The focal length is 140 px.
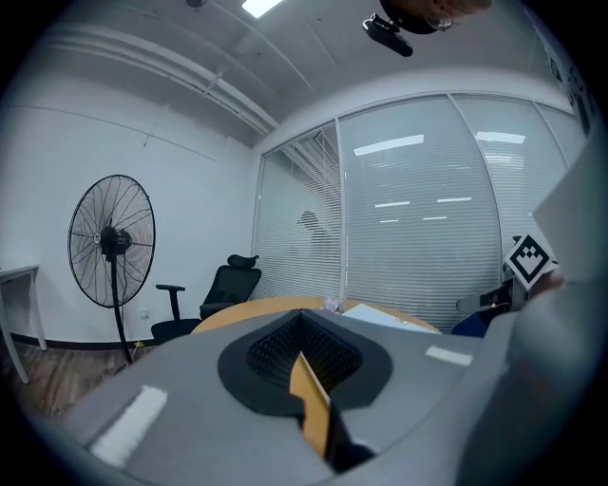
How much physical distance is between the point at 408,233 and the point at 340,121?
121.8cm

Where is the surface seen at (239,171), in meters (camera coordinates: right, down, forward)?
(-0.804, -0.930, 1.736)

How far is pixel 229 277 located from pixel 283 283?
0.52m

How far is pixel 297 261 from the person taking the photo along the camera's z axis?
1.27m

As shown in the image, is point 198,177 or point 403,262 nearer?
point 403,262

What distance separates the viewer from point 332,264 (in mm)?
1072

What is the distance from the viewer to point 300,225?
50.93 inches

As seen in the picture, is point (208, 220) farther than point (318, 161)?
Yes

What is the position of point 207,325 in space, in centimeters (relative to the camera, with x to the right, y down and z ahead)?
(-36.4, 33.6, 45.9)

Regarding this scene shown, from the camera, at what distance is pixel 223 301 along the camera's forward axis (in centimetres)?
108.9

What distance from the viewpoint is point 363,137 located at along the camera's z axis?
1009mm

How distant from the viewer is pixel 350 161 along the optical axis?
3.502ft

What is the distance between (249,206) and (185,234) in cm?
83.7

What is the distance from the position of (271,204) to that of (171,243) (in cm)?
110.6

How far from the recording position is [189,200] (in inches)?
48.86

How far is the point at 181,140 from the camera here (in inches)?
44.00

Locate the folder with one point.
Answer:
[385, 317]

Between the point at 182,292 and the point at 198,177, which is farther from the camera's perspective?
the point at 198,177
